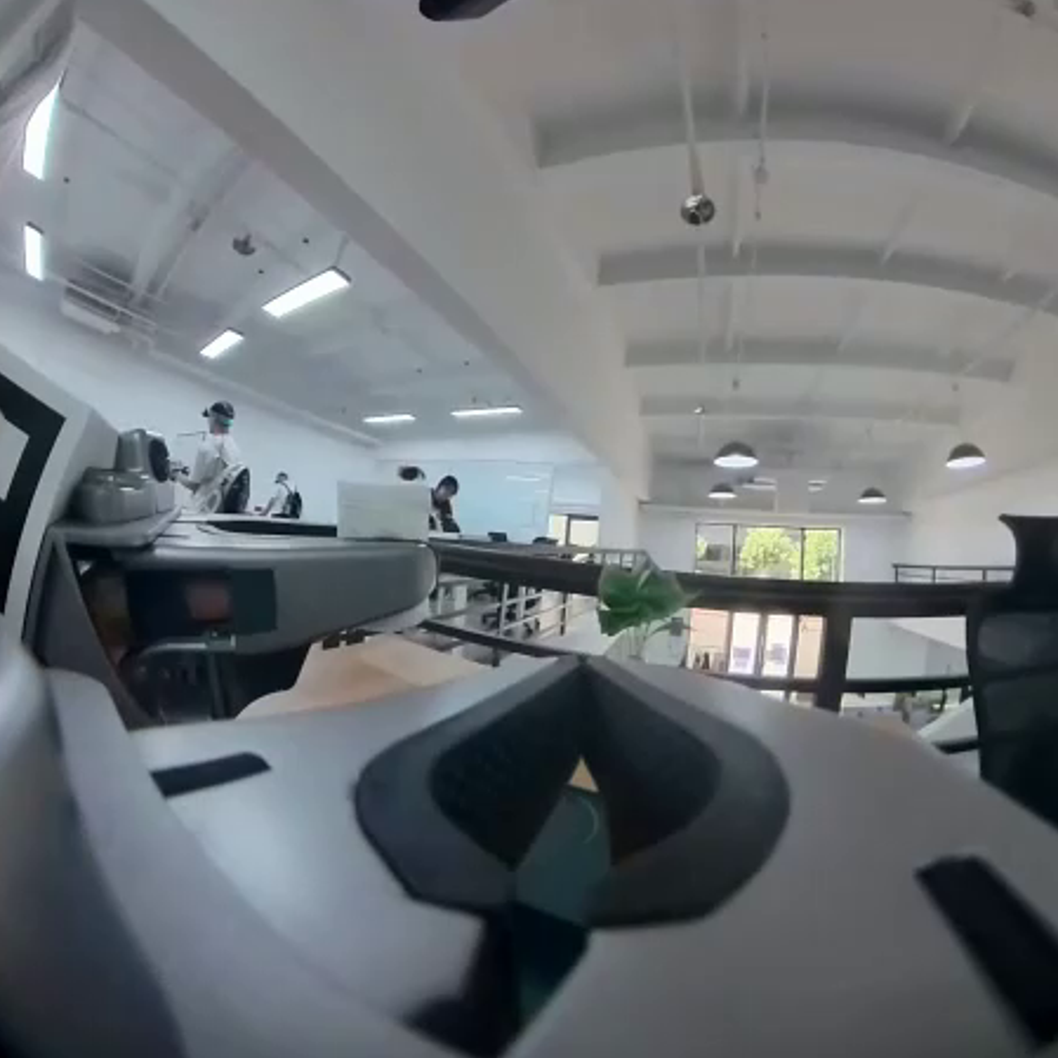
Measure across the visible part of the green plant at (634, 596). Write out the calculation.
Physical size ≈ 12.1 cm
Edges: (602, 631), (659, 571)
Size in pixels = √((659 − 602)² + (631 − 571)²) = 83 px
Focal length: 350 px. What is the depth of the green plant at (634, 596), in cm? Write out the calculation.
Depth = focal length × physical size ÷ size in pixels = 350 × 12.1 ÷ 83 = 51.0 cm
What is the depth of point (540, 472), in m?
5.884
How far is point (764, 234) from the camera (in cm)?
245.5
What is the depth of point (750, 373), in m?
4.401
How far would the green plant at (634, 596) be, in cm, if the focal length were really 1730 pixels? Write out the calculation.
Depth = focal length × physical size ÷ size in pixels = 1730 × 12.1 ÷ 83 = 252.2 cm
